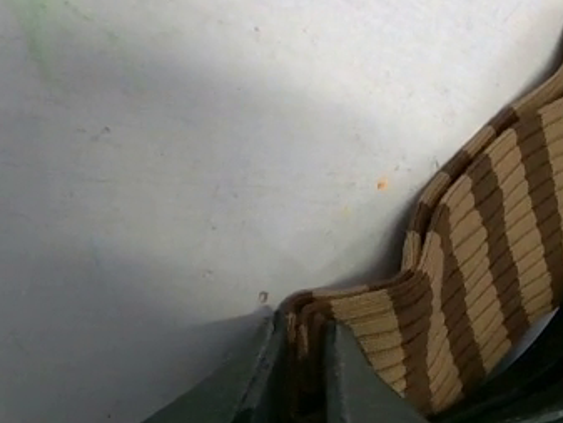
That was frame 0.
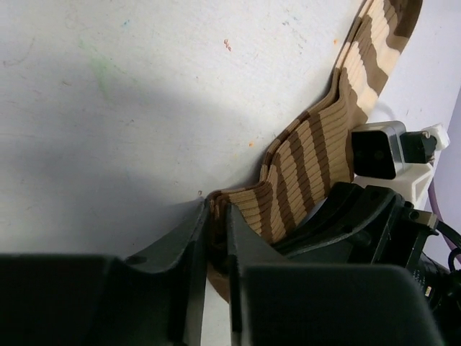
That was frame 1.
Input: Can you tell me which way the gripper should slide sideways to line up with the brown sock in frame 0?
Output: Right
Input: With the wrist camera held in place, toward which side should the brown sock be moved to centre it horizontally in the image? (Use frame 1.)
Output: Left
